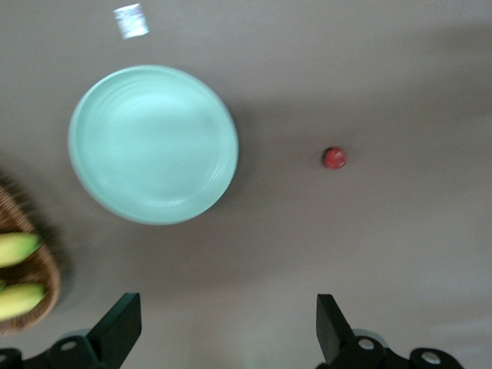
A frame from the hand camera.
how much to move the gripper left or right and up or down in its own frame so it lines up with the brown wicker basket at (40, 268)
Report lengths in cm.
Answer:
The gripper should go 28.0 cm to the left and 7.2 cm down.
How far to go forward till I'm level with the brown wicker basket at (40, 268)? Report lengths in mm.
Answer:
About 242 mm.
